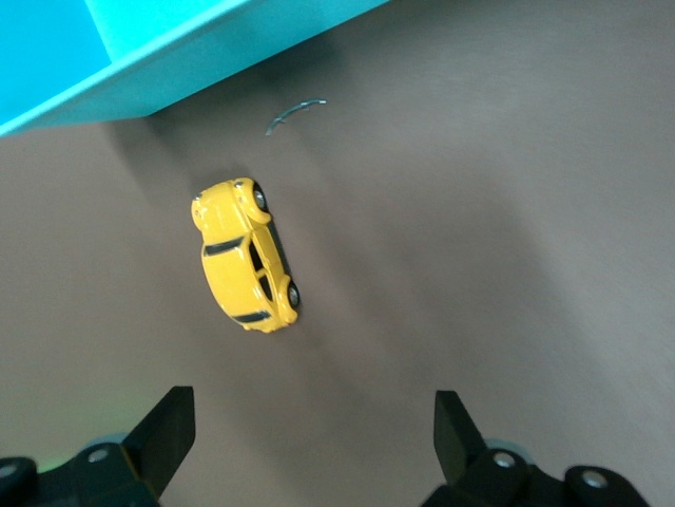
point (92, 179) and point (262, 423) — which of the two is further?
point (262, 423)

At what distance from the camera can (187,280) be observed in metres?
0.308

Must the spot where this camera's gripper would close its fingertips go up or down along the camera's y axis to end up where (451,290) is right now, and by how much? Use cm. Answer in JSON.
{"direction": "up", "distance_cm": 4.1}

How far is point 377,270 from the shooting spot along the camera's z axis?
0.886ft

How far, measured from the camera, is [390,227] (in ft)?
0.852

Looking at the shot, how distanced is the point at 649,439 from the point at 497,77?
24.6 centimetres

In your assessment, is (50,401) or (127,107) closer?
(127,107)

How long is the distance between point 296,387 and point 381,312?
9.4 cm

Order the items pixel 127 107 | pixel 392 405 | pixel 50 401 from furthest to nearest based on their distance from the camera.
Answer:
pixel 50 401 > pixel 392 405 > pixel 127 107

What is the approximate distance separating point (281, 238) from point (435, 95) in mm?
132

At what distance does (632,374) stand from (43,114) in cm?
34.8

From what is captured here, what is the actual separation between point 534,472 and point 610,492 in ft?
0.053

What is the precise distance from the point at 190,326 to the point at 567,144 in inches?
11.26

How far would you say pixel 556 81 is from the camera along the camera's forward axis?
0.215 meters

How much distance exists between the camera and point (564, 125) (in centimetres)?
22.0

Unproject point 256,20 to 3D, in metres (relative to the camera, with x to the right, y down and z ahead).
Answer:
(-0.036, -0.100, 0.172)

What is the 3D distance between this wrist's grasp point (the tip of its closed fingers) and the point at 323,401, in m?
0.154

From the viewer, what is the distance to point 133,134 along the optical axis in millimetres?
282

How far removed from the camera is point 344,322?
287 millimetres

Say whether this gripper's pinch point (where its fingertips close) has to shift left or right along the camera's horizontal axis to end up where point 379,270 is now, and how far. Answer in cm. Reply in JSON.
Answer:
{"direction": "right", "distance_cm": 3.6}

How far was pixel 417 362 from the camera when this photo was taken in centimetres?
28.3

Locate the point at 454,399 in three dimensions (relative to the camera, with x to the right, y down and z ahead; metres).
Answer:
(0.039, 0.049, 0.140)

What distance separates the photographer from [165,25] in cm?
25.2

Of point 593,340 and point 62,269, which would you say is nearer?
point 593,340

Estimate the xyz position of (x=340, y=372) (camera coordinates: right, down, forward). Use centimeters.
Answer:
(-0.1, 8.4, 30.0)

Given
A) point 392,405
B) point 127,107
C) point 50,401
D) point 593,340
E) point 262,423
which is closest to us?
point 127,107

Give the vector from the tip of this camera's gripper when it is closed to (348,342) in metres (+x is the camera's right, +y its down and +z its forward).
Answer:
(0.016, -0.002, 0.127)
